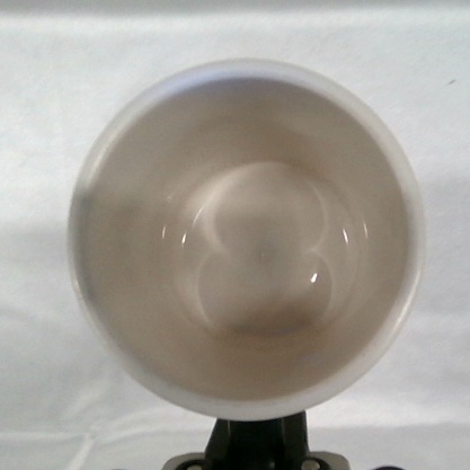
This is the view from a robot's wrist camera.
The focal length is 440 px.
<question>How broad is the white mug, in mm?</question>
<answer>103 millimetres</answer>
